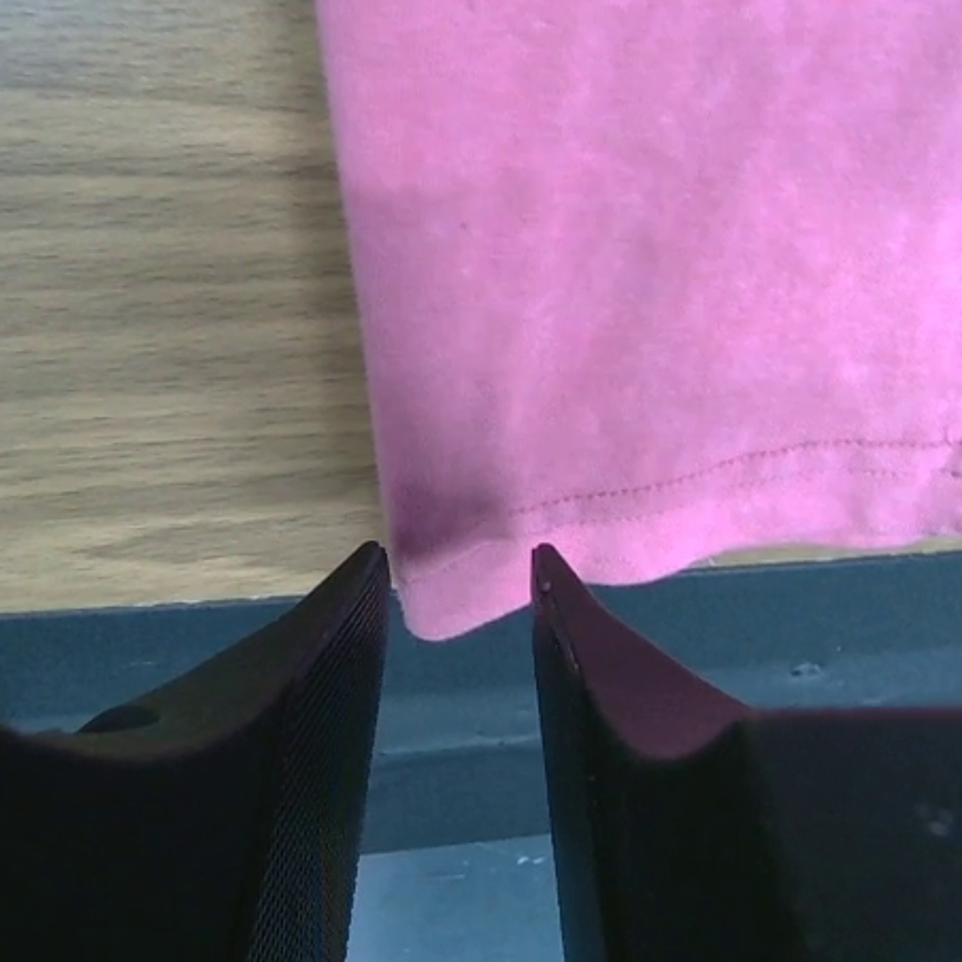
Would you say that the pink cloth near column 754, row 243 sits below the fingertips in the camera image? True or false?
false
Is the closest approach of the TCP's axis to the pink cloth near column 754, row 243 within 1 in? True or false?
false
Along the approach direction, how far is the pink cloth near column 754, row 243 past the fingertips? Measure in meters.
around 0.023 m
